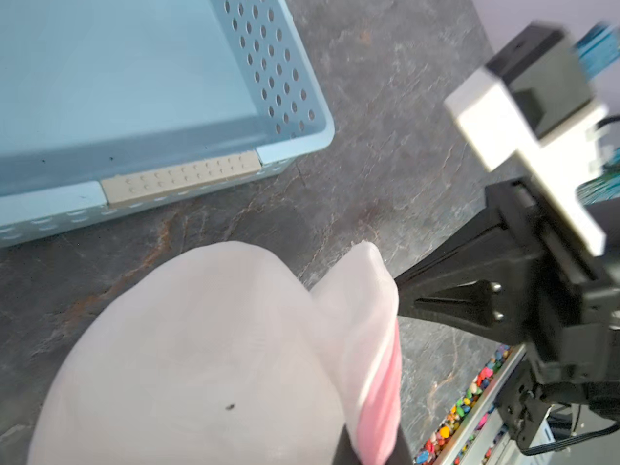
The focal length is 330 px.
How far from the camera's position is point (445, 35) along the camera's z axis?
0.491 meters

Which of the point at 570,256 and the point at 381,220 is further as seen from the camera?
the point at 381,220

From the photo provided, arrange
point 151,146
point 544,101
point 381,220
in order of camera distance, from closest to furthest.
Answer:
1. point 544,101
2. point 151,146
3. point 381,220

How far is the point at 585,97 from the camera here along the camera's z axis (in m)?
0.106

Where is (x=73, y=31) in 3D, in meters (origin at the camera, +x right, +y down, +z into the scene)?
(-0.159, -0.128, 0.265)

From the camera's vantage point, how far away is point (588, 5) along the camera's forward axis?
17.64 inches

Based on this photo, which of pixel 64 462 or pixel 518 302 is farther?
pixel 64 462

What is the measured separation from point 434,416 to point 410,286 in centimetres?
21.7

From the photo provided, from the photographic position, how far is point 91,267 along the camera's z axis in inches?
9.26

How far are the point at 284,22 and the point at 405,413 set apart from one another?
0.328 m

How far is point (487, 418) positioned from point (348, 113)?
365 mm

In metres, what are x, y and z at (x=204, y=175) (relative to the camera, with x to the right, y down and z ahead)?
(-0.055, -0.028, 0.192)

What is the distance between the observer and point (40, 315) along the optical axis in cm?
21.9

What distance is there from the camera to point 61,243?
0.233m

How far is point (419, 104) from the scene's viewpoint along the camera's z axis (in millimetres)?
424

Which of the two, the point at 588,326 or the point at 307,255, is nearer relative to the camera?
the point at 588,326

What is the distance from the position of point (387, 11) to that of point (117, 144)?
0.367 m

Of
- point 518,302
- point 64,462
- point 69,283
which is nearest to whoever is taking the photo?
point 518,302

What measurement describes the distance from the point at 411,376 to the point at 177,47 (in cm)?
34.4

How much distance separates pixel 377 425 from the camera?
73mm

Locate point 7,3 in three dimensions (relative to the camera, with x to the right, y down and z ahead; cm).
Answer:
(-18.8, -13.5, 25.3)

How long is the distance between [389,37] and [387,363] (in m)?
0.442

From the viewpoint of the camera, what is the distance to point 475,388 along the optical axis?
35.1 centimetres
